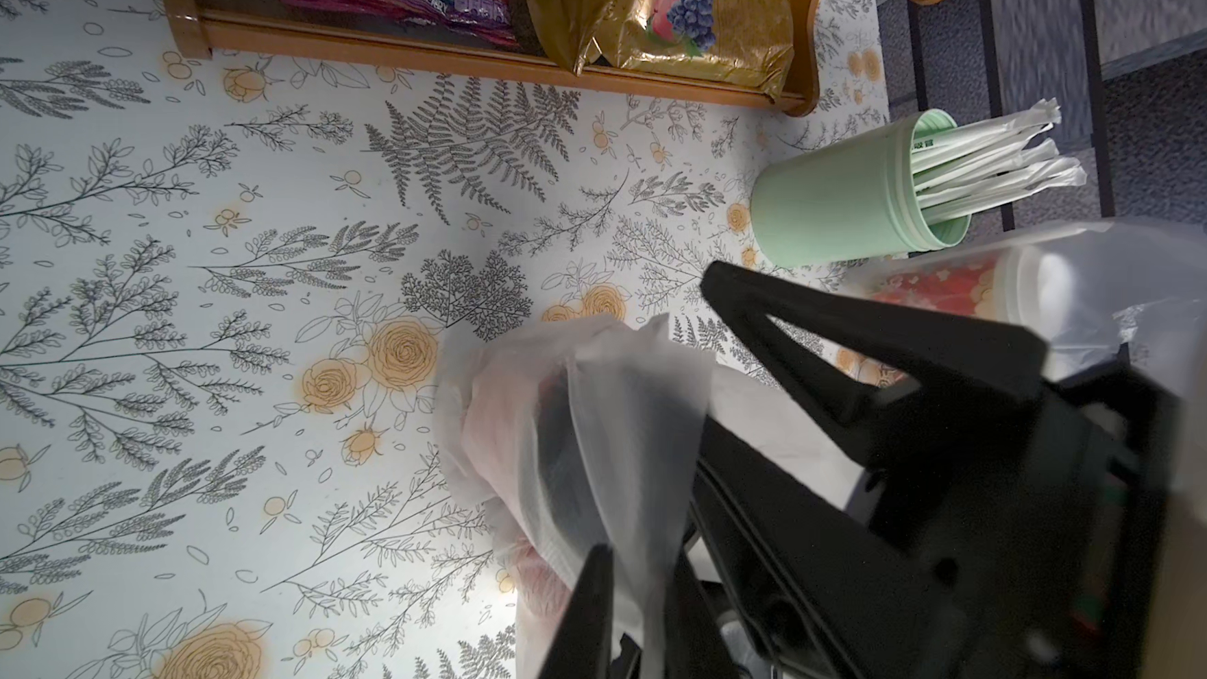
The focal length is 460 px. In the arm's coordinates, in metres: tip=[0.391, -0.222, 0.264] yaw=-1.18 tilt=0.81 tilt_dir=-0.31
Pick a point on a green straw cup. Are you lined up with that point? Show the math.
Green straw cup: pixel (835, 208)
Going straight down, the gripper lands at: (629, 563)
Error right in the picture ≈ 0.303 m
Error up in the picture ≈ 0.158 m
Picture right, in the arm's axes = (cos(yaw), sin(yaw)) = (cos(-1.18), sin(-1.18)) = (0.381, -0.925)
Picture up, in the arm's axes = (-sin(yaw), cos(yaw)) = (0.925, 0.381)
Move = error right · picture right + error up · picture up = 0.303 · (0.381, -0.925) + 0.158 · (0.925, 0.381) = (0.262, -0.220) m
Goal = tip + move = (0.391, -0.222) + (0.262, -0.220) = (0.653, -0.442) m
Length of the move = √(0.262² + (-0.220)²) = 0.342 m
Lined up (within 0.02 m)? 0.342 ≥ 0.02, so no
